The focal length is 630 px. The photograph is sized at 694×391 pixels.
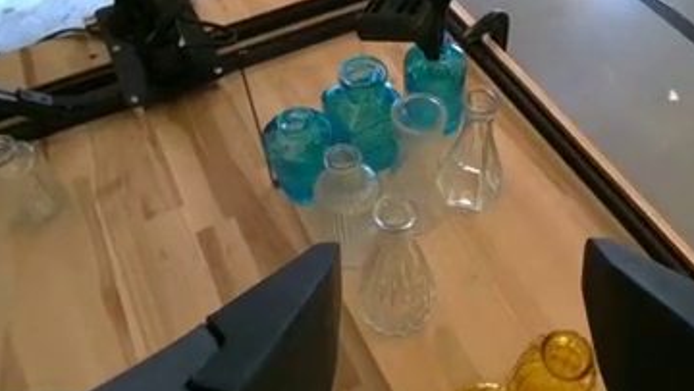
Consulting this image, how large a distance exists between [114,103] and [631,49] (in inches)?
70.56

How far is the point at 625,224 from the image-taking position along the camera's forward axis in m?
0.64

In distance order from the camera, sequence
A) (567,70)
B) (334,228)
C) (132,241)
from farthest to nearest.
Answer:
(567,70) > (132,241) > (334,228)

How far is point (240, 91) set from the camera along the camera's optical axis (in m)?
0.81

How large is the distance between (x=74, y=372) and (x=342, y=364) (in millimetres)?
245

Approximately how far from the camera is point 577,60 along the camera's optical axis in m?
2.00

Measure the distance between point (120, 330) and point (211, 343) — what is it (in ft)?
1.97

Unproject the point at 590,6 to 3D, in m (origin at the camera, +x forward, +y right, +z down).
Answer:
(2.172, 0.889, -0.688)

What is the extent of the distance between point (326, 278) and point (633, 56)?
218.7 centimetres

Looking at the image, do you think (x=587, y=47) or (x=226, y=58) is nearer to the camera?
(x=226, y=58)

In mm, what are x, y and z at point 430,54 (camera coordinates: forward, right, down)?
(560, 77, -128)

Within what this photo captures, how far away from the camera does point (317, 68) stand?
2.715ft

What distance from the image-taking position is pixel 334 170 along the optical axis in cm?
50.8

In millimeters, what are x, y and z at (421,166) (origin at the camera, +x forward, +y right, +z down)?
(584, 71, -28)

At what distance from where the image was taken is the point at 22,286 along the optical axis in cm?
66.5

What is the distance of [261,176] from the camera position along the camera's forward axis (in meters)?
0.72

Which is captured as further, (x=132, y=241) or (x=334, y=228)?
(x=132, y=241)

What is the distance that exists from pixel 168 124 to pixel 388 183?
0.31 metres

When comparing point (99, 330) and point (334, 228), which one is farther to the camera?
point (99, 330)

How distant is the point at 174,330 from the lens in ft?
2.04

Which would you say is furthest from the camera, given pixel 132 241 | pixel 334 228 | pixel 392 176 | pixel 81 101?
pixel 81 101

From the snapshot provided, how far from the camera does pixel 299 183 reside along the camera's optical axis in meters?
0.61

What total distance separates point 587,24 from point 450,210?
5.831 feet
